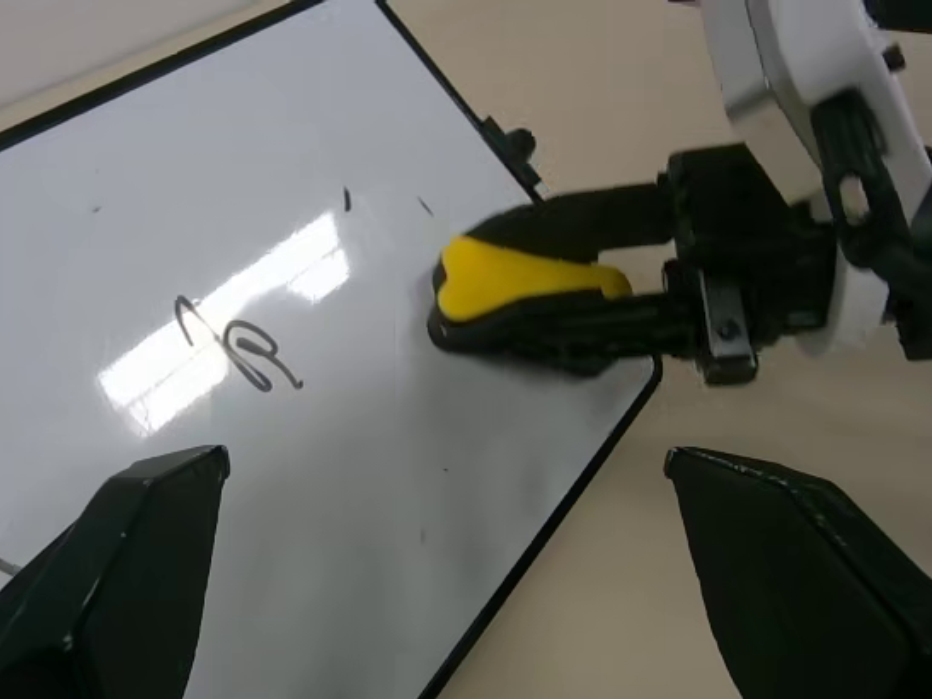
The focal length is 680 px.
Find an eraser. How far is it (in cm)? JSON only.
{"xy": [523, 282], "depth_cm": 21.9}
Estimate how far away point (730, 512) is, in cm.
8.8
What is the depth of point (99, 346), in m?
0.172
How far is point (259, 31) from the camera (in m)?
0.224
